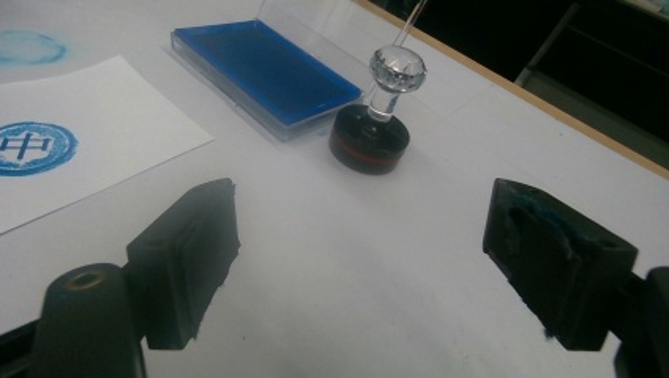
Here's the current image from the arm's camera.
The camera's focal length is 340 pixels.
(1) Please tell me whether the point at (130, 202) or the point at (448, 70) is farther from the camera.
Solution: the point at (448, 70)
(2) What is the range offset of the point at (627, 145) behind the point at (444, 144)? Use inches.
Solution: about 42.0in
(3) what depth is the point at (199, 150) at
Use inches.
Solution: about 8.1in
(4) how far away is the point at (269, 114) from the camera in this shot
Use inches.
Solution: about 9.0in
